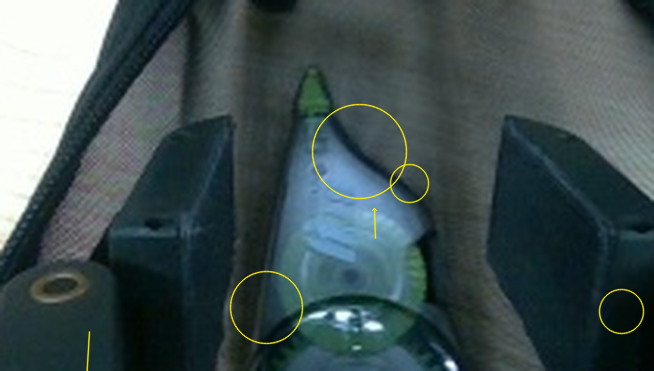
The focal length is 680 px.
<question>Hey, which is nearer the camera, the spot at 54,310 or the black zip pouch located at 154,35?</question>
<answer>The spot at 54,310, it seems.</answer>
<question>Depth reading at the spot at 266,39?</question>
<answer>Somewhere near 17.6 cm.</answer>
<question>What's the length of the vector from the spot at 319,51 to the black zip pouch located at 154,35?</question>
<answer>My estimate is 8.3 cm.</answer>
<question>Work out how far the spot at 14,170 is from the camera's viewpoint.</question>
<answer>Approximately 16.6 cm.</answer>
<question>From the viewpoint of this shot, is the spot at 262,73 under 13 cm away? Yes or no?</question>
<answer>no</answer>
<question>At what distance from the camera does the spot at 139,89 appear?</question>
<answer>It's about 17.2 cm away.</answer>
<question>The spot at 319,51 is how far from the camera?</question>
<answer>It's about 17.5 cm away.</answer>
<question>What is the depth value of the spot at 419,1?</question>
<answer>I'd say 18.0 cm.</answer>
